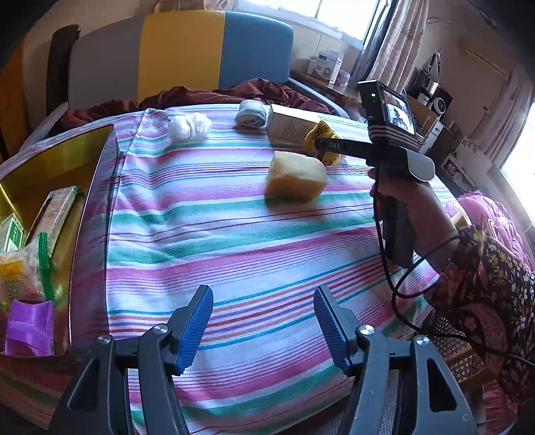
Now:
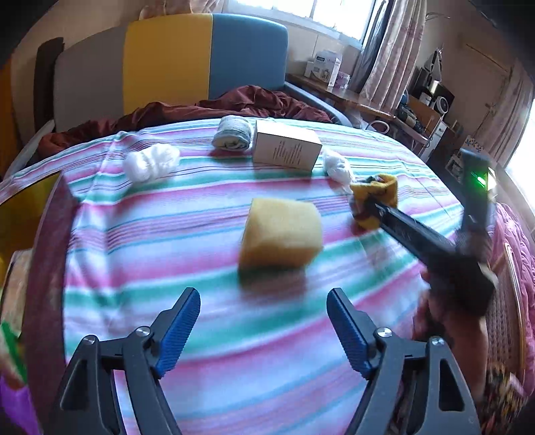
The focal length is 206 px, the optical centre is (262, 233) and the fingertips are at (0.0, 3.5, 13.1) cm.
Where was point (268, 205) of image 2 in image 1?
[287, 155]
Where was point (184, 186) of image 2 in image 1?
[217, 147]
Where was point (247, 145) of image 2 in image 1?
[263, 123]
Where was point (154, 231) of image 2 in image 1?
[196, 172]
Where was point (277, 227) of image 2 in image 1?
[294, 167]
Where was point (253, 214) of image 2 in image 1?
[276, 159]
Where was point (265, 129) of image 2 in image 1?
[279, 110]
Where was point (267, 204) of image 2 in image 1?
[286, 155]
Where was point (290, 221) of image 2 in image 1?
[303, 165]
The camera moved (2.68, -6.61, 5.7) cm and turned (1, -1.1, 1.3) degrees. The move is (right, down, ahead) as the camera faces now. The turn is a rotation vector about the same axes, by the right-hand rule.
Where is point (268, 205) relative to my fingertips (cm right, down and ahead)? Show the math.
Same point in image 1: (287, 155)
Lens distortion: too large to triangulate
Estimated depth: about 17.6 cm
Right of the camera = (x - centre x) * depth / focal length = (268 - 262) * 17.6 / 206 = 0.5 cm
Down from the camera = (y - centre y) * depth / focal length = (205 - 233) * 17.6 / 206 = -2.4 cm
From the fingertips = (right, down, depth) - fingertips = (0.5, -2.4, 17.6) - (0.0, 3.5, 13.1) = (0.5, -5.9, 4.5) cm
Between the fingers? no
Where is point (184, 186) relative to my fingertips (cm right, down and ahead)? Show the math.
Same point in image 1: (217, 147)
Lens distortion: small
Corrected for the turn = (217, 147) rotated by (-1, 1.1, -1.3) degrees = (220, 153)
Disparity in x = 220 - 184 = 36 px
Pixels from centre = 220 - 262 = -42 px
Depth = (focal length * move right - pixels from centre * move ahead) / disparity = (206 * 2.68 - (-42) * 5.7) / 36 = (552.08 - (-239.4)) / 36 = 791.48 / 36 = 22.0 cm
Right of the camera: about -9.0 cm
Down from the camera: about -5.4 cm
From the fingertips = (right, down, depth) - fingertips = (-9.0, -5.4, 22.0) - (0.0, 3.5, 13.1) = (-9.0, -8.9, 8.9) cm
Between the fingers? no
